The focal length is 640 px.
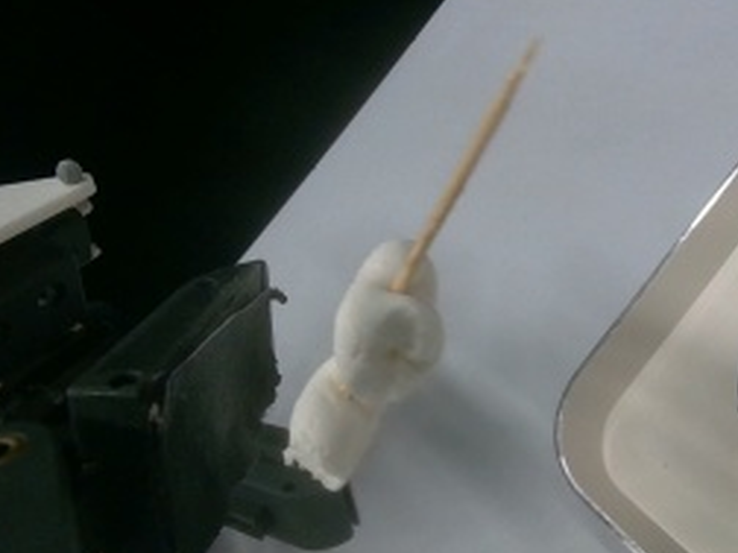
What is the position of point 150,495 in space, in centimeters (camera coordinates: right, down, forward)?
(-2.3, 2.3, 7.1)

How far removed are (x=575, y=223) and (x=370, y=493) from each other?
146mm

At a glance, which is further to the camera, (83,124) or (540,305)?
(83,124)

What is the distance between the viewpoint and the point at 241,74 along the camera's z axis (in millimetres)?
940

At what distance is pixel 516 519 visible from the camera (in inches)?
8.62

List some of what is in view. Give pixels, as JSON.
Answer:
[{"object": "skewer", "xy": [470, 159]}, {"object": "stacked marshmallows", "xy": [367, 355]}]

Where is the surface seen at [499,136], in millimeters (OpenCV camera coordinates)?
(72, -77, 343)

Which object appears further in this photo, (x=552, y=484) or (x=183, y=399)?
(x=552, y=484)

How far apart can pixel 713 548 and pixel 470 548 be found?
0.283 feet

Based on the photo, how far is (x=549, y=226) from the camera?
280mm

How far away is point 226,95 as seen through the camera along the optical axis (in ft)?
3.113

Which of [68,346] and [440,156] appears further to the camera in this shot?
[440,156]

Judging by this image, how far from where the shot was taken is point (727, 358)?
7.54 inches

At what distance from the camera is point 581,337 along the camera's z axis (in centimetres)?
23.7

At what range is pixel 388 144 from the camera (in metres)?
0.428

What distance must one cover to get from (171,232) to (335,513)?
2.949 feet

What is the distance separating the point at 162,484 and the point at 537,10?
0.387 meters

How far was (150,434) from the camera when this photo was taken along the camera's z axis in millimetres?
68
